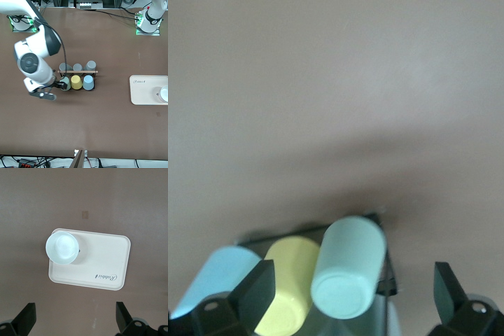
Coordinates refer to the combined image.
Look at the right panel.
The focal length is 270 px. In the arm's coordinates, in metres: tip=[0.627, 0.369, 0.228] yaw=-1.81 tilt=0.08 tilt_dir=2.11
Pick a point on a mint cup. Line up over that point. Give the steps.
Mint cup: pixel (349, 269)
Going straight down, the gripper lands at: (375, 183)
Gap right in the image ≈ -0.019 m
Gap up in the image ≈ -0.050 m
Image right, in the arm's axes = (cos(yaw), sin(yaw)) = (cos(-1.81), sin(-1.81)) = (-0.237, -0.972)
Image up, in the arm's axes = (-sin(yaw), cos(yaw)) = (0.972, -0.237)
Move = gap right * image right + gap up * image up = -0.019 * (-0.237, -0.972) + (-0.050) * (0.972, -0.237) = (-0.044, 0.030) m
Goal = tip + move = (0.627, 0.369) + (-0.044, 0.030) = (0.583, 0.399) m
Distance to move = sqrt((-0.044)^2 + 0.030^2) = 0.053 m
Already lined up (within 0.02 m)? 0.053 >= 0.02, so no
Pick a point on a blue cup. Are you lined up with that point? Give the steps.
Blue cup: pixel (216, 277)
Going straight down, the gripper lands at: (375, 183)
Gap right in the image ≈ -0.171 m
Gap up in the image ≈ -0.079 m
Image right, in the arm's axes = (cos(yaw), sin(yaw)) = (cos(-1.81), sin(-1.81)) = (-0.237, -0.972)
Image up, in the arm's axes = (-sin(yaw), cos(yaw)) = (0.972, -0.237)
Move = gap right * image right + gap up * image up = -0.171 * (-0.237, -0.972) + (-0.079) * (0.972, -0.237) = (-0.036, 0.185) m
Goal = tip + move = (0.627, 0.369) + (-0.036, 0.185) = (0.591, 0.554) m
Distance to move = sqrt((-0.036)^2 + 0.185^2) = 0.188 m
Lined up (within 0.02 m)? 0.188 >= 0.02, so no
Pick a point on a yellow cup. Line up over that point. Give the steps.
Yellow cup: pixel (289, 294)
Going straight down, the gripper lands at: (375, 183)
Gap right in the image ≈ -0.079 m
Gap up in the image ≈ -0.079 m
Image right, in the arm's axes = (cos(yaw), sin(yaw)) = (cos(-1.81), sin(-1.81)) = (-0.237, -0.972)
Image up, in the arm's axes = (-sin(yaw), cos(yaw)) = (0.972, -0.237)
Move = gap right * image right + gap up * image up = -0.079 * (-0.237, -0.972) + (-0.079) * (0.972, -0.237) = (-0.058, 0.096) m
Goal = tip + move = (0.627, 0.369) + (-0.058, 0.096) = (0.569, 0.465) m
Distance to move = sqrt((-0.058)^2 + 0.096^2) = 0.112 m
Already lined up (within 0.02 m)? 0.112 >= 0.02, so no
